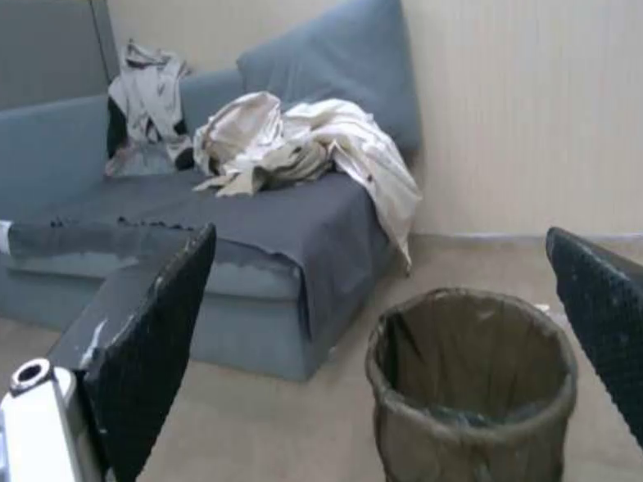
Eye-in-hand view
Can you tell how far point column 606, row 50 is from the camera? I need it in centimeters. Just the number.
112
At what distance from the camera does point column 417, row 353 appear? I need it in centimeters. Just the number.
60
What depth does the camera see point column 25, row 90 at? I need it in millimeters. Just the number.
1644
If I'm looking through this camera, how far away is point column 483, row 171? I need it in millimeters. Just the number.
1340
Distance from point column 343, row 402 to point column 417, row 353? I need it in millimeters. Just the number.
298
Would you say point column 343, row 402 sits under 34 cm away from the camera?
no
